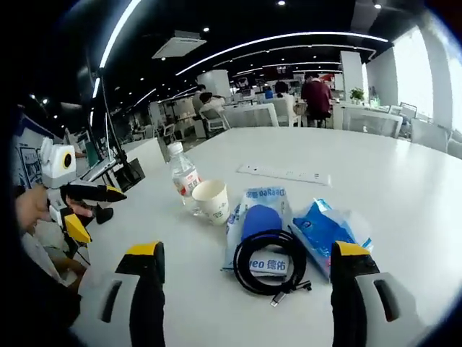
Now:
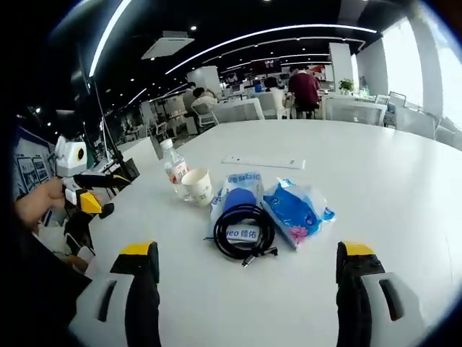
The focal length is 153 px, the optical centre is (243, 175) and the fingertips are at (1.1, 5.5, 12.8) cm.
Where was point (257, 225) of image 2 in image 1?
[285, 253]
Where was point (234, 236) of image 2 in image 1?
[259, 268]
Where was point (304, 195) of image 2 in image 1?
[343, 220]
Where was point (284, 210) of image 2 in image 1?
[318, 236]
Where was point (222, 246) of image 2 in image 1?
[244, 280]
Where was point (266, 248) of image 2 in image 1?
[298, 282]
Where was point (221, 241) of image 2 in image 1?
[242, 273]
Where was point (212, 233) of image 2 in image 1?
[232, 262]
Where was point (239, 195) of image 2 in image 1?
[261, 214]
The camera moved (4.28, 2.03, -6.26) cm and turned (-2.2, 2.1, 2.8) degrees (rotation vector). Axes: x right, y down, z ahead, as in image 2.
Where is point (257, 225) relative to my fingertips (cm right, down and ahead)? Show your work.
In image 1: (285, 253)
Lens distortion: too large to triangulate
Estimated depth ≈ 30.2 cm
Right of the camera ≈ 2.9 cm
Down from the camera ≈ 10.3 cm
Offset = (right, down, depth) − fingertips = (2.9, 10.3, 30.2) − (1.1, 5.5, 12.8) = (1.8, 4.8, 17.4) cm
Between the fingers? no
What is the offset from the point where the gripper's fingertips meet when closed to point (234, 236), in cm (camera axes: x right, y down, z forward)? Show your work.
In image 1: (259, 268)
Lens distortion: too large to triangulate
Estimated depth ≈ 28.2 cm
Right of the camera ≈ -1.8 cm
Down from the camera ≈ 12.0 cm
Offset = (right, down, depth) − fingertips = (-1.8, 12.0, 28.2) − (1.1, 5.5, 12.8) = (-2.9, 6.5, 15.4) cm
Between the fingers? no
